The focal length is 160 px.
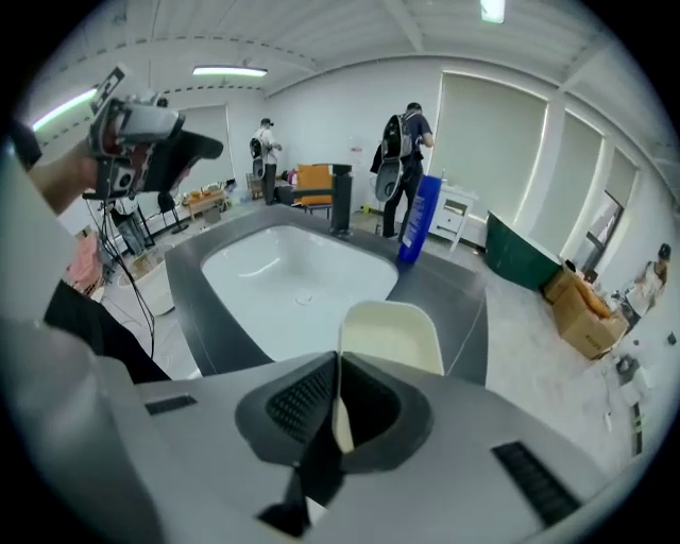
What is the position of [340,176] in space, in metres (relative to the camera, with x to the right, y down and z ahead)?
(-0.006, -0.228, 0.344)

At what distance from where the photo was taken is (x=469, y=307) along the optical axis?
0.839ft

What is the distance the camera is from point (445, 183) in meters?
1.99

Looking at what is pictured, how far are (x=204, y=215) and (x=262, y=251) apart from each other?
3562 mm

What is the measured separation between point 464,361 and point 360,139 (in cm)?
322.3

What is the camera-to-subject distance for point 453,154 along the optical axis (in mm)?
1761

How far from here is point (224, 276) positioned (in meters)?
0.32

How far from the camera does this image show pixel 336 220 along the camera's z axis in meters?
0.42

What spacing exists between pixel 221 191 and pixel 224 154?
3.253ft

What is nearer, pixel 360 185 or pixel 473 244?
pixel 473 244

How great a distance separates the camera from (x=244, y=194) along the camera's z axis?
11.925 ft

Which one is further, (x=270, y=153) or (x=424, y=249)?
(x=270, y=153)

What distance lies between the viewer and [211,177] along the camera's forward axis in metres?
3.02

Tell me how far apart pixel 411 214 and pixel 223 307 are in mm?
389

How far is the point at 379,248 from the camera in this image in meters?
0.40

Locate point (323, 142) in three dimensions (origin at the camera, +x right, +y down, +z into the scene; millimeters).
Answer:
(-393, -2604, 2662)

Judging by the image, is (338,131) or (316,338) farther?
(338,131)

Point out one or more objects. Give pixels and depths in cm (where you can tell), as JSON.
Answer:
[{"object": "shallow cream dish", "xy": [391, 335]}, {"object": "white sink", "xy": [367, 278], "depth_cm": 33.7}, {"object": "blue bottle", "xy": [419, 233], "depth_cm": 29.2}]
